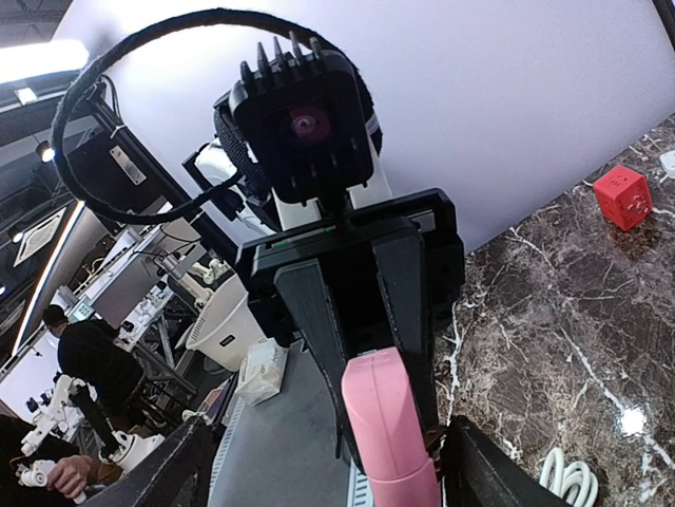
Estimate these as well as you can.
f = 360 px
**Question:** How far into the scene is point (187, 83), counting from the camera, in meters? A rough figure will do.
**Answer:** Around 0.59 m.

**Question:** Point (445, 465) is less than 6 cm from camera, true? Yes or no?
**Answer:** No.

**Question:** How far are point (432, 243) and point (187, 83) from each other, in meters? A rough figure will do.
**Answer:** Close to 0.61 m.

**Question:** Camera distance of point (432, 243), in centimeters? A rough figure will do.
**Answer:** Somewhere near 16 cm.

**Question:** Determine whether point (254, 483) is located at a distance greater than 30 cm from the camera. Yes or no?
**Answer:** Yes.

